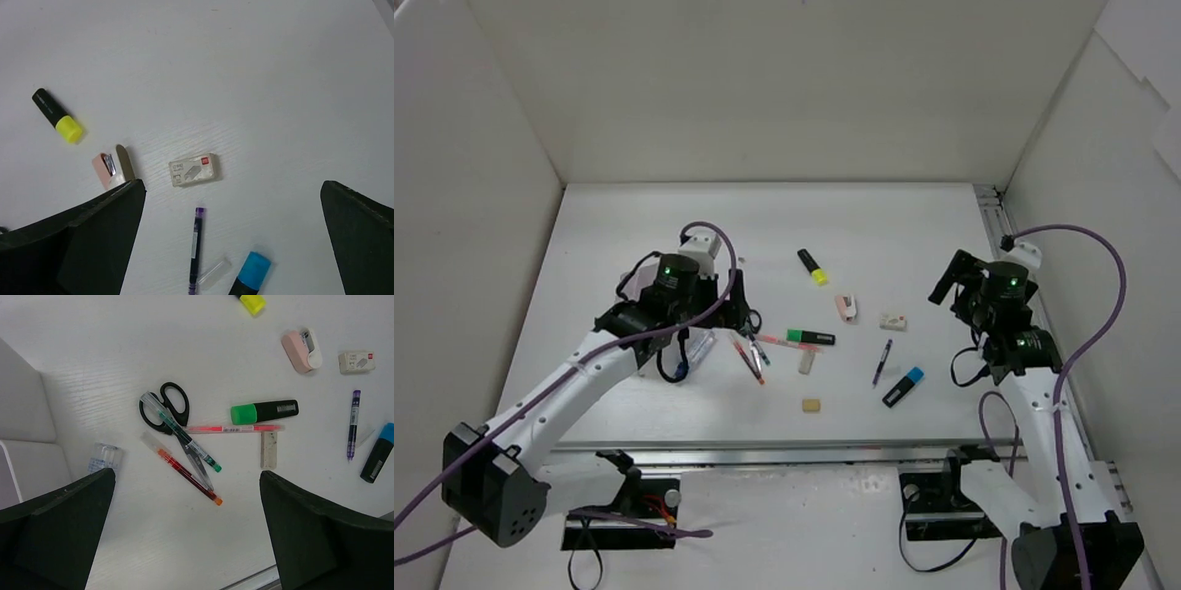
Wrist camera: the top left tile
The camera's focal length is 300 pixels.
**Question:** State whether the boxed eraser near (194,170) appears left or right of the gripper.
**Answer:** Left.

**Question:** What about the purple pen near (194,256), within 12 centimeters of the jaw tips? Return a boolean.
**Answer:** False

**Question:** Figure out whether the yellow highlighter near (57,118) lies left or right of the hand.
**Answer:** Left.

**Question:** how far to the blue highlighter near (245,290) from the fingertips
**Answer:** 21.5 centimeters.

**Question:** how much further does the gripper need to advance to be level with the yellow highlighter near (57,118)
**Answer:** 21.6 centimeters.

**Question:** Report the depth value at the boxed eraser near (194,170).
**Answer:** 35.3 centimeters.

